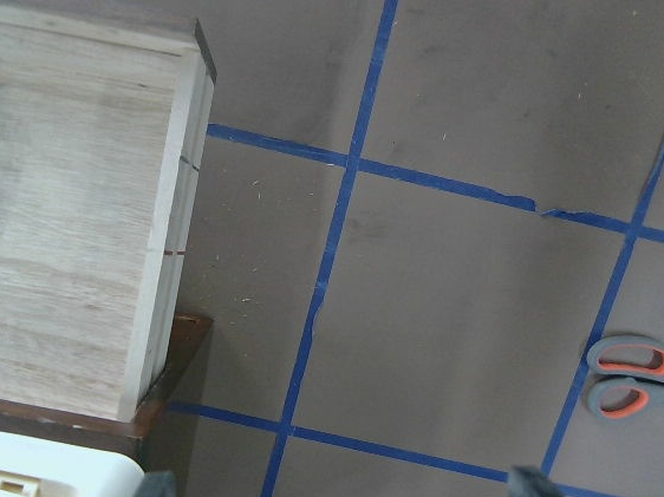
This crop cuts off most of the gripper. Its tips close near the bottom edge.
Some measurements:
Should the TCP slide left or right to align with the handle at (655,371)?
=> right
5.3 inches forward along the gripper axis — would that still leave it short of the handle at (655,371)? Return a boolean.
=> True
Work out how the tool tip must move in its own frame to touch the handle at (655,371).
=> Right by 11.5 inches, down by 1.9 inches and forward by 12.0 inches
